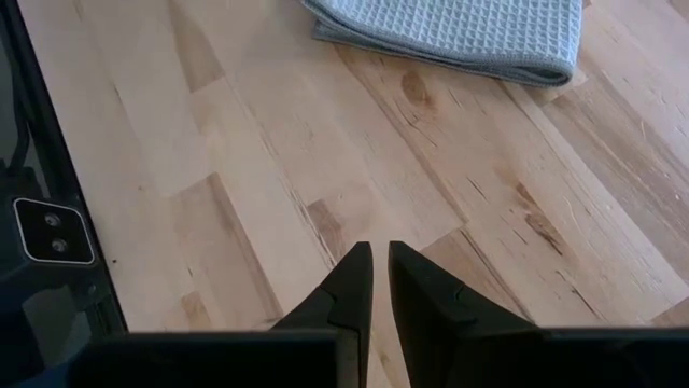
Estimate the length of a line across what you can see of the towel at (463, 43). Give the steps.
Actual size ≈ 16.3 cm
Opposite edges: (345, 43), (578, 43)
Size in the image = 578 - 345 = 233 px
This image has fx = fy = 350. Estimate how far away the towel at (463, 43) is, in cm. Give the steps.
Depth = focal length × actual size / size in the image = 350 × 16.3 / 233 = 24.5 cm
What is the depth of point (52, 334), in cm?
22.4
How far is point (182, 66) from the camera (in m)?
0.281
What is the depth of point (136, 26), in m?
0.298
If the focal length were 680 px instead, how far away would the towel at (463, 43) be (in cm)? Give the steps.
Depth = focal length × actual size / size in the image = 680 × 16.3 / 233 = 47.6 cm
